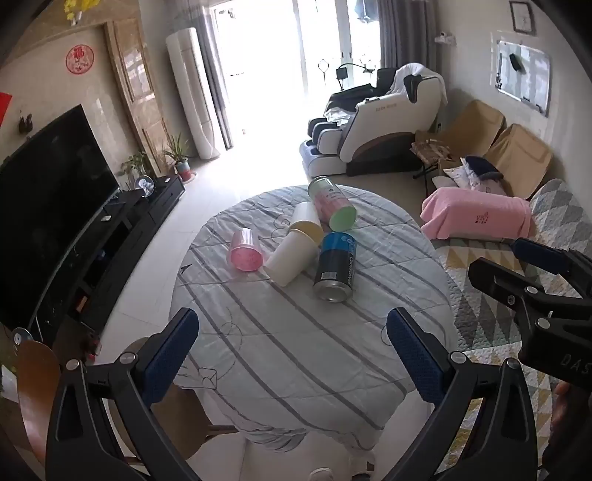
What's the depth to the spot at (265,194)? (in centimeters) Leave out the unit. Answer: 62
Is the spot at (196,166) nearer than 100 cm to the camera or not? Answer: No.
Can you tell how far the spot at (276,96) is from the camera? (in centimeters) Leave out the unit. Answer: 266
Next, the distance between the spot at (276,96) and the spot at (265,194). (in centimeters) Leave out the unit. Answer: 279
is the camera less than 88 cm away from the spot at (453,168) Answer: No.
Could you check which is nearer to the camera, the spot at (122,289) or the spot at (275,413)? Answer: spot at (275,413)
